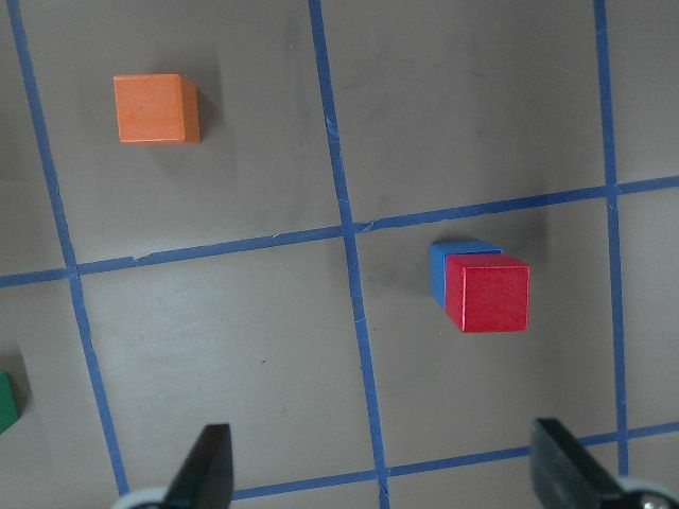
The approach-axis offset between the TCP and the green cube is 0.269 m.
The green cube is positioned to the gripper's left.
